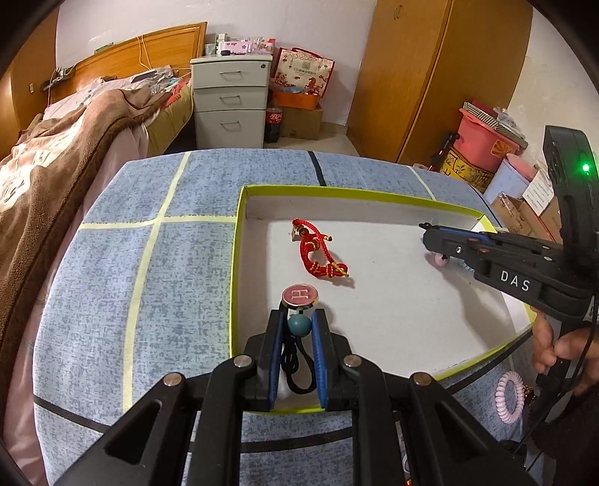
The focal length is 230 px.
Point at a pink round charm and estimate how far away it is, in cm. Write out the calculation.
Position in the image: (300, 296)
Opposite edges: (282, 296), (318, 296)
Span in pixels = 318 - 282 = 36 px
Actual span ≈ 2.0 cm
Depth = focal length × actual span / span in pixels = 230 × 2.0 / 36 = 12.8 cm
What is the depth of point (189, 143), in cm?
112.1
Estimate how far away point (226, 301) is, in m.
0.14
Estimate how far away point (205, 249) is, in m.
0.16
